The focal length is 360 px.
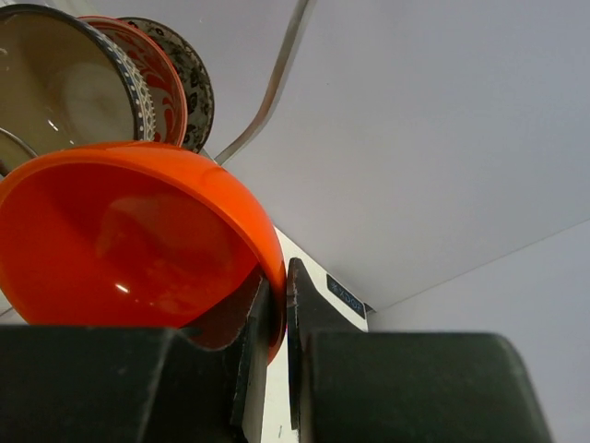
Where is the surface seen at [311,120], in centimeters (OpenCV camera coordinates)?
(1.9, -12.8, 43.6)

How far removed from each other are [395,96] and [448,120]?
7.3cm

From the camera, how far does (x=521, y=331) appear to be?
49.8 cm

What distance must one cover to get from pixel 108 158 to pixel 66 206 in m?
0.054

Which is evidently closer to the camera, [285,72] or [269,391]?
[285,72]

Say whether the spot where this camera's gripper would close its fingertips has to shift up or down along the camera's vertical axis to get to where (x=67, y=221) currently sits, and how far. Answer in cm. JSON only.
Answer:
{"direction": "up", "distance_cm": 1.9}

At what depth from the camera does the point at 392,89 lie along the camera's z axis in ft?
1.346

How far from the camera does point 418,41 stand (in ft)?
1.239

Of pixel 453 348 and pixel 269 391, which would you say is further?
pixel 269 391

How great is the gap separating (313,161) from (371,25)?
0.167 meters

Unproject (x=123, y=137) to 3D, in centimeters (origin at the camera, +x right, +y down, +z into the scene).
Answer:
(-12.2, -6.4, 25.4)

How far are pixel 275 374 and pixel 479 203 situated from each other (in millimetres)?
363

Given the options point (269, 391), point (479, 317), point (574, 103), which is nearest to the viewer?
point (269, 391)

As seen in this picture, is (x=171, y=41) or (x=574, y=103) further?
(x=574, y=103)

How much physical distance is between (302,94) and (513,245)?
0.404m

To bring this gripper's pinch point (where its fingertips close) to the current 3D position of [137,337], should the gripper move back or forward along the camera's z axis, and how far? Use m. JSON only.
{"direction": "back", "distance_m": 0.113}

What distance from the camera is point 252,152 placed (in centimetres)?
46.2

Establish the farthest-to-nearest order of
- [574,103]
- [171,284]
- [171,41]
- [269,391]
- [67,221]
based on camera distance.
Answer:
[574,103] > [269,391] > [171,41] > [171,284] > [67,221]

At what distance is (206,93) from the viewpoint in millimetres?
269

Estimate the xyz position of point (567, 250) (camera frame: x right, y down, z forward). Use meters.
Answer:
(0.396, 0.034, 0.519)

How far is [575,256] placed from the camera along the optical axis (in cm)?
50.8

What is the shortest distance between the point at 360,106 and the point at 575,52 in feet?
0.754

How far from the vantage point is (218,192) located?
111mm

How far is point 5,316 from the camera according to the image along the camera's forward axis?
0.718 ft

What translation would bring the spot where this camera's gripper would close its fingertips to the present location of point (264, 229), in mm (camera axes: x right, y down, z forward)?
(-4, -16, -28)

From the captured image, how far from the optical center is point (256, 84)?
41.4 cm

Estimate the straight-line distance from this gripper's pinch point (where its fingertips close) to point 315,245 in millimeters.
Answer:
414
